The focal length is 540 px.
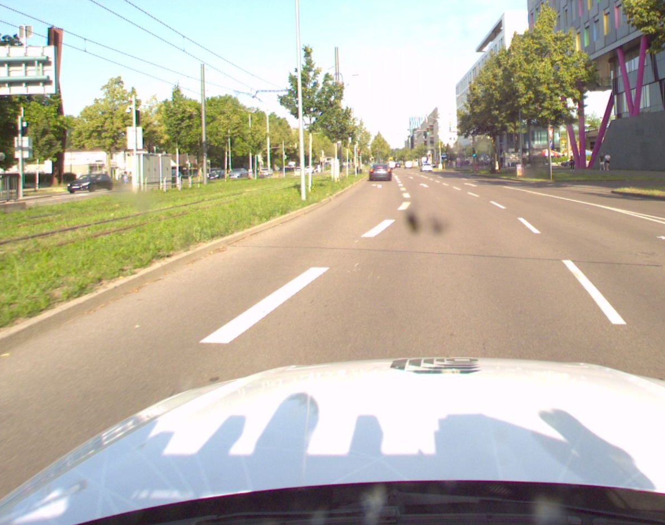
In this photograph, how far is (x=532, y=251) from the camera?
7964 mm

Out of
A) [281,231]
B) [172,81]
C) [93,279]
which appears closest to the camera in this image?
[93,279]

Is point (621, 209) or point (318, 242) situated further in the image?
point (621, 209)

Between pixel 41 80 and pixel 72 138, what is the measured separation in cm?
3581

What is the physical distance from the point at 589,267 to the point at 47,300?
6.19 metres

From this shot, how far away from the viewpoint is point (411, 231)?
35.5ft

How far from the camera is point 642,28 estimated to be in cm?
1662

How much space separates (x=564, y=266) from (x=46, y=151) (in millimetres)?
53725

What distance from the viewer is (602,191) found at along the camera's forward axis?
22477 millimetres

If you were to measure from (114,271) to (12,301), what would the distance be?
124cm

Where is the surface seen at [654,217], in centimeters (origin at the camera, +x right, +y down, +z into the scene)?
(778, -95, 1182)

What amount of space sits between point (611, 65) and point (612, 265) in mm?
55518

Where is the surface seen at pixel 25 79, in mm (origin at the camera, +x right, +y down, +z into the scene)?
(-14104, -8634, 26929)

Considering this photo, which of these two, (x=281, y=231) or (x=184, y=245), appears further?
(x=281, y=231)

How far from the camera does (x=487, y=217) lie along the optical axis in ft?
42.9

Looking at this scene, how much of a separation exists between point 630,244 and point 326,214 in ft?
27.1

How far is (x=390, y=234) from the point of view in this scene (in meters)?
10.5

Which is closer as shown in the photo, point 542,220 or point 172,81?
point 542,220

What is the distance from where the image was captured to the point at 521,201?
1782 cm

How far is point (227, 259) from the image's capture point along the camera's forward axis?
853 centimetres

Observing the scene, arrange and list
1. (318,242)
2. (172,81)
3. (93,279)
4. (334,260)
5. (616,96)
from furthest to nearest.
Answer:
(616,96) → (172,81) → (318,242) → (334,260) → (93,279)

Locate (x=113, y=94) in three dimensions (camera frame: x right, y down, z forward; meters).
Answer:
(-22.58, -17.77, 59.17)

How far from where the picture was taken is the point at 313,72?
930 inches
